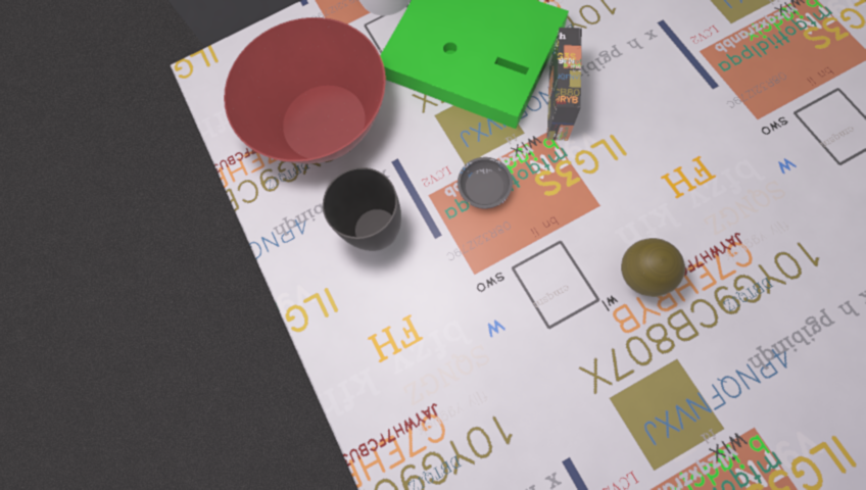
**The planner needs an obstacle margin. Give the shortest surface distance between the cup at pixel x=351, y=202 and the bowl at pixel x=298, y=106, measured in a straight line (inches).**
1 inch

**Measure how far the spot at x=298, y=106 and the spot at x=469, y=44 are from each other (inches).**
8 inches

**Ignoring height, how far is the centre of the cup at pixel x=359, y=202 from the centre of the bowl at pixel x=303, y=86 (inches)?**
6 inches

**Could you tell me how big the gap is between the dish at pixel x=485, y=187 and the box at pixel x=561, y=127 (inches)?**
2 inches

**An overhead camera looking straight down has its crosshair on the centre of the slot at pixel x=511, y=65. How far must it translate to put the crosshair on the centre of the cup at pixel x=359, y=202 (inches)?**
9 inches

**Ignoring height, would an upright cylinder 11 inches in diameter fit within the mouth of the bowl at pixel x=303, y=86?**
no

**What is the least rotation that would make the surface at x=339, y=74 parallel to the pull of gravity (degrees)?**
29°

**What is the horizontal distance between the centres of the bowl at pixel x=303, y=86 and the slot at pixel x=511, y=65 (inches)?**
9 inches

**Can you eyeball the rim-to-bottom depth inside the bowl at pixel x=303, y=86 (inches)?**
3 inches

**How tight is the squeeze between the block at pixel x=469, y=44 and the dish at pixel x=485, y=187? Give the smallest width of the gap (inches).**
2 inches

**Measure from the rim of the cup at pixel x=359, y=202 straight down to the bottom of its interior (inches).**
3 inches

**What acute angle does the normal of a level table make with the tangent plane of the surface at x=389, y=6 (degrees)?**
12°

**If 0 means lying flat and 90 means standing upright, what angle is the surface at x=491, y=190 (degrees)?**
0°

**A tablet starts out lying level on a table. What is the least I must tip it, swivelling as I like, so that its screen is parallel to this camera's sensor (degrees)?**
16°

